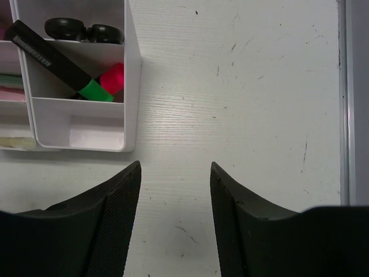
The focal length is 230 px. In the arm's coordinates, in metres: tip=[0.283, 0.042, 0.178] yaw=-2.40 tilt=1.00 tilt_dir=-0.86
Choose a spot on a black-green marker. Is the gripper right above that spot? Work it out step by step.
Black-green marker: pixel (51, 54)
Spot straight below the gripper: (174, 166)
Error right in the picture ≈ -0.114 m
Error up in the picture ≈ 0.102 m
Picture right, in the arm's axes = (cos(yaw), sin(yaw)) = (cos(-2.40), sin(-2.40)) = (-0.737, -0.675)
Picture up, in the arm's axes = (-sin(yaw), cos(yaw)) = (0.675, -0.737)
Move = error right × picture right + error up × picture up = -0.114 × (-0.737, -0.675) + 0.102 × (0.675, -0.737) = (0.153, 0.002) m
Goal = tip + move = (0.283, 0.042) + (0.153, 0.002) = (0.436, 0.044) m
Distance to move = √(0.153² + 0.002²) = 0.153 m
Lined up (within 0.02 m)? 0.153 ≥ 0.02, so no
